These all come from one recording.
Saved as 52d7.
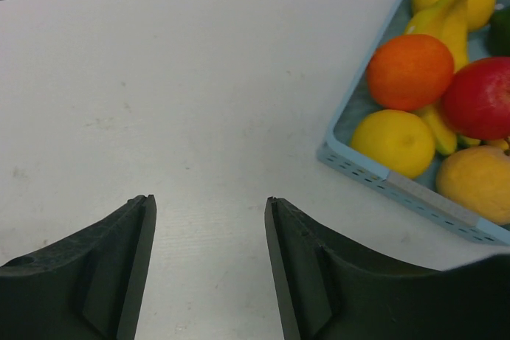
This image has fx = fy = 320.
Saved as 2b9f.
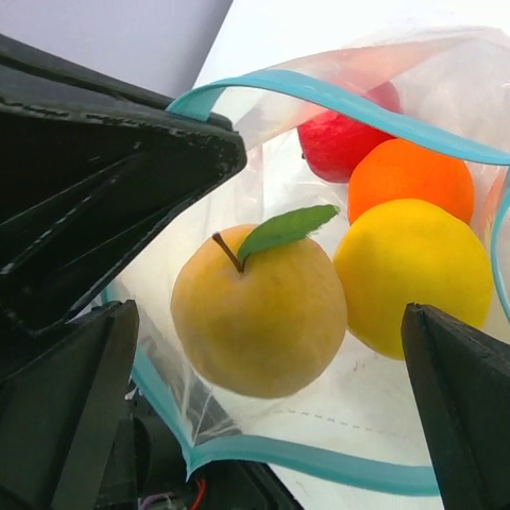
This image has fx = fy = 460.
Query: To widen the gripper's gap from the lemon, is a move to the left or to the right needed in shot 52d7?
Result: Left.
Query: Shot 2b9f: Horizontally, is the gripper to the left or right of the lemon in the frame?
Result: Left.
